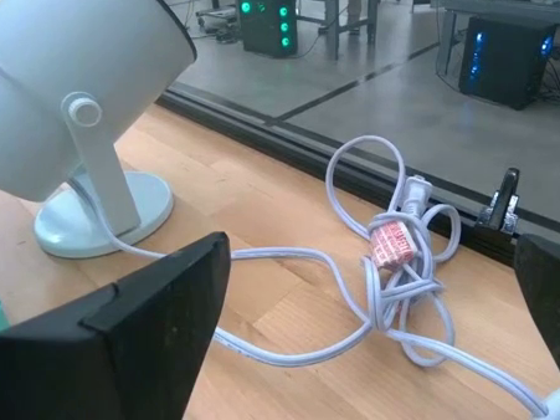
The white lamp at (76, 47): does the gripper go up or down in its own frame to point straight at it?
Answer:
You'd move up.
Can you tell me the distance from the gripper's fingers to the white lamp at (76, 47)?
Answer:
The gap is 23.5 cm.
